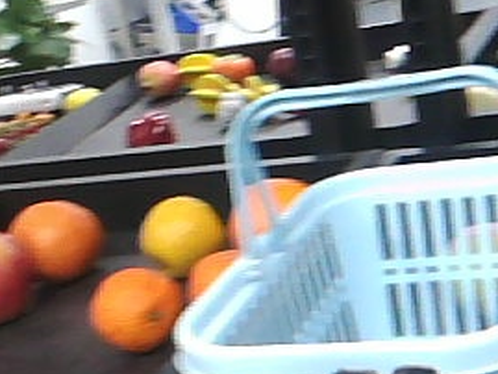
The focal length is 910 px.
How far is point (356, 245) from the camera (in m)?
0.685
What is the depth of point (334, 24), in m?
1.031
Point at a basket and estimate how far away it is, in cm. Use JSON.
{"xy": [415, 263], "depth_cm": 68.8}
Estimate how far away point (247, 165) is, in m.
0.541
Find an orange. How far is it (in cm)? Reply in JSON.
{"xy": [136, 306], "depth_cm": 78.7}
